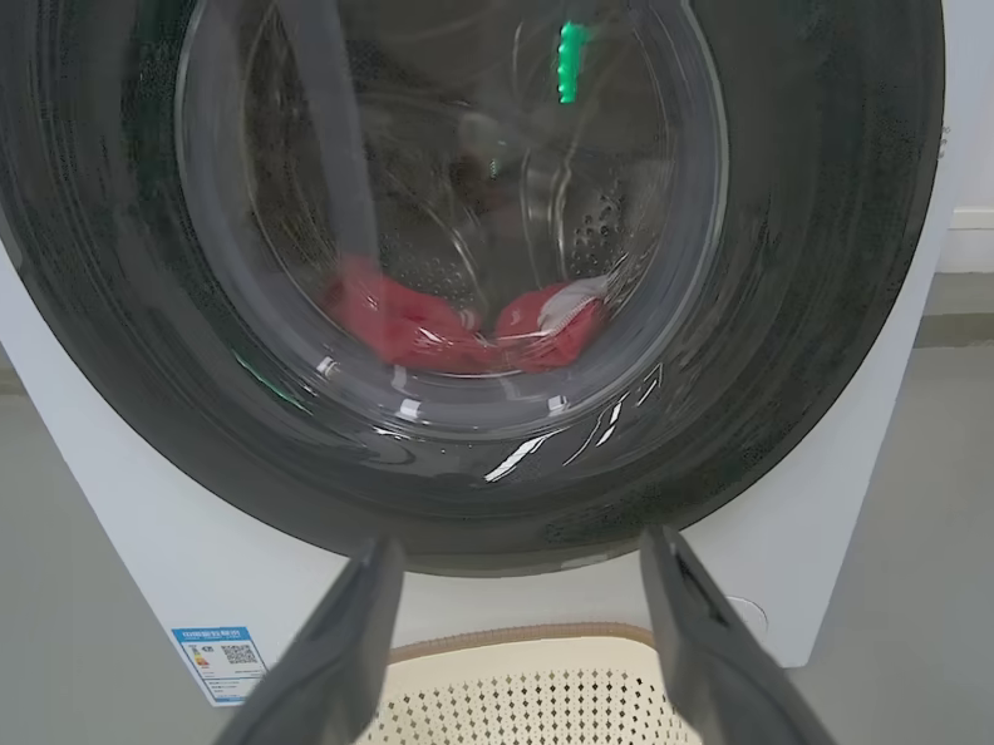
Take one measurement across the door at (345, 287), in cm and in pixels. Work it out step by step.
Physical size ≈ 53.3 cm
Opposite edges: (15, 287), (926, 287)
Size in the image = 926 - 15 = 911 px
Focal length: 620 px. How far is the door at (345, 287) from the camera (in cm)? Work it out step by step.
Depth = focal length × physical size / size in the image = 620 × 53.3 / 911 = 36.3 cm
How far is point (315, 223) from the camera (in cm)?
42.3
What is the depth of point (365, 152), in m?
0.402
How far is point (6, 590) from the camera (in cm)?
73.0
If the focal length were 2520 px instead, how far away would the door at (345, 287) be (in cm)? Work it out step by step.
Depth = focal length × physical size / size in the image = 2520 × 53.3 / 911 = 147.4 cm
